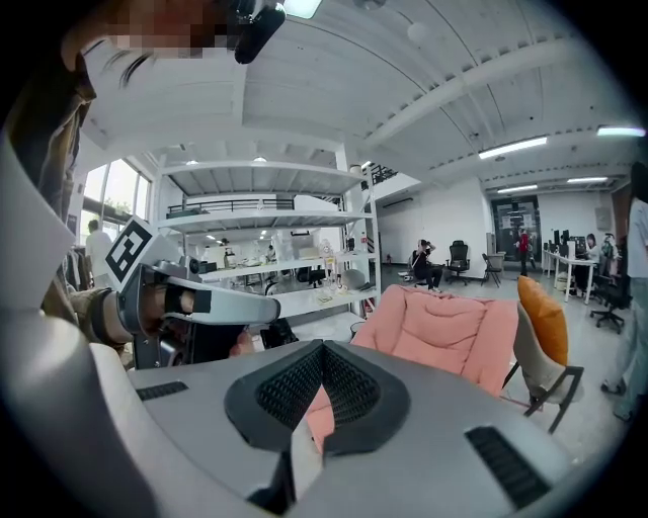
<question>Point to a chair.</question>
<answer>447,334</answer>
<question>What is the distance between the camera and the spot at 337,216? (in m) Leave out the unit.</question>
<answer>1.35</answer>
